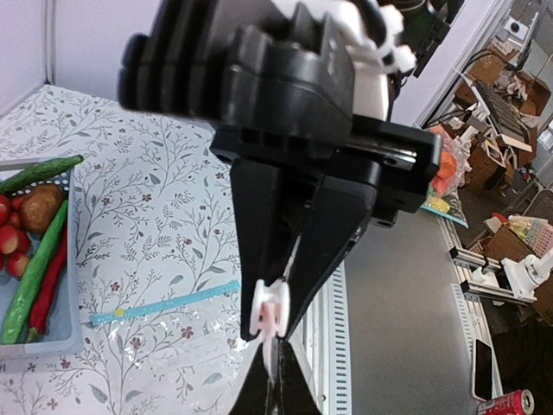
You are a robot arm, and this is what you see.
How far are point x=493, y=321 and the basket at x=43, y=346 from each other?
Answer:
Roughly 95 cm in a straight line.
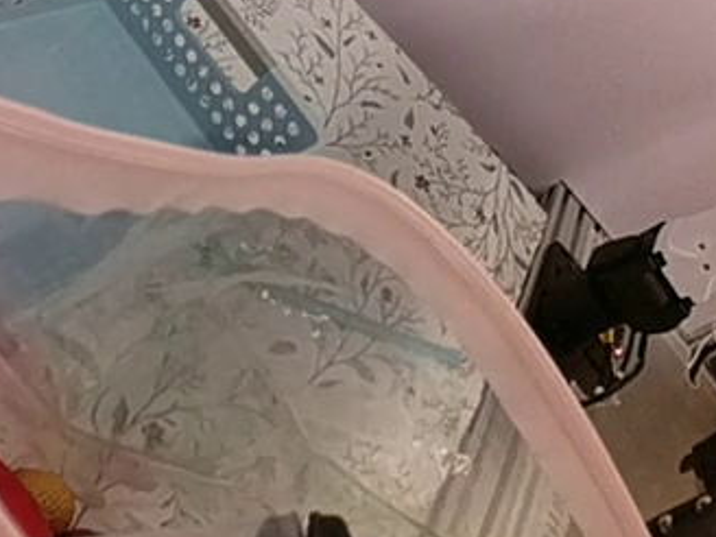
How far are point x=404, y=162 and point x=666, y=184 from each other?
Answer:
Roughly 35 cm in a straight line.
